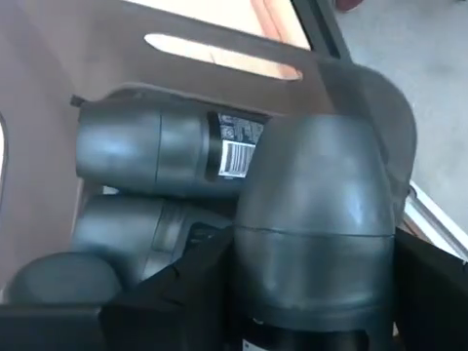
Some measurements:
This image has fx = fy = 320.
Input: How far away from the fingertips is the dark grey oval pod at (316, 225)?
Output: Approximately 31 mm
